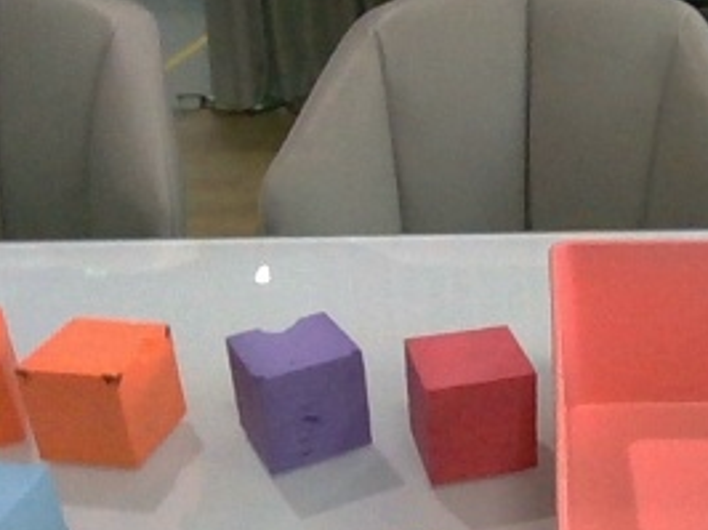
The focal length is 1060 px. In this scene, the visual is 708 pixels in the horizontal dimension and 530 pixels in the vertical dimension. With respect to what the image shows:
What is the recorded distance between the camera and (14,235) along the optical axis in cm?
116.1

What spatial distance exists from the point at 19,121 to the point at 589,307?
0.72 metres

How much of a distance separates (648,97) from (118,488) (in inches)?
25.92

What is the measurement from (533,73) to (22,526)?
2.371ft

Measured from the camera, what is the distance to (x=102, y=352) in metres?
0.60

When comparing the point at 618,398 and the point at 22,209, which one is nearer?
the point at 618,398

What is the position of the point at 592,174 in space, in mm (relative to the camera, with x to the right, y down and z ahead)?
(236, -89, 1043)

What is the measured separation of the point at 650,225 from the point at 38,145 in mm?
611

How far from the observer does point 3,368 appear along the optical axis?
24.43 inches

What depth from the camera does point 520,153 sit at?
1.06 meters

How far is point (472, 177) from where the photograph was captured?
3.485 feet

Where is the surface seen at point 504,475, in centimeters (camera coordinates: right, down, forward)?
(8.1, 11.4, 56.3)

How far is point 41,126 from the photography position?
3.667ft

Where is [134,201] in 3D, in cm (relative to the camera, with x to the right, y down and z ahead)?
(-20.3, -5.7, 105.4)

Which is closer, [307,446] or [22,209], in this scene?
[307,446]

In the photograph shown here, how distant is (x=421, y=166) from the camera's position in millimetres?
1058

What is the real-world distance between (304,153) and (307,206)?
50 mm

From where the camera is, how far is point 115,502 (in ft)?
1.90

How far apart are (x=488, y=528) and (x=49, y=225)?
735mm

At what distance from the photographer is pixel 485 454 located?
0.56 metres

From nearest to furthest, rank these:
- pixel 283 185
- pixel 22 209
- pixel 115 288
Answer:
pixel 115 288
pixel 283 185
pixel 22 209

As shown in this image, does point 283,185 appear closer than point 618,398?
No

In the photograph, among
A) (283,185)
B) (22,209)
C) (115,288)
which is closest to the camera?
(115,288)
